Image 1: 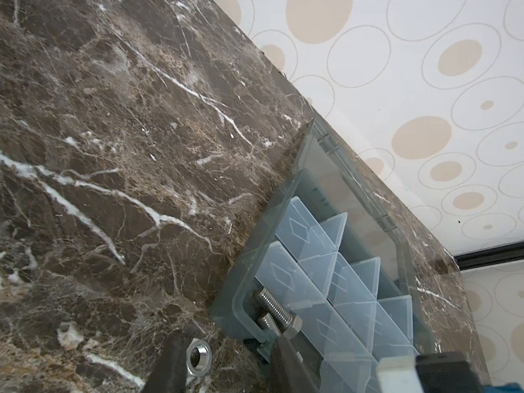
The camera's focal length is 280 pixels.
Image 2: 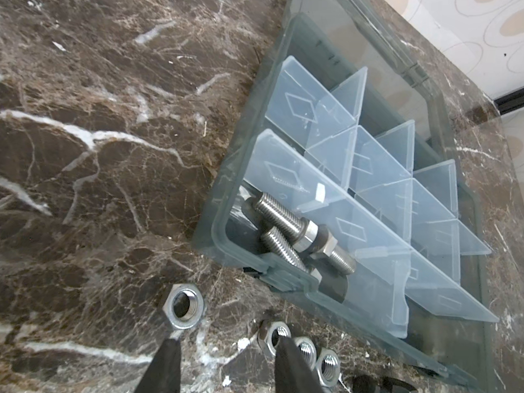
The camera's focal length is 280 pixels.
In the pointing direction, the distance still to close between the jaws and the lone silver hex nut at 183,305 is 0.07 meters.
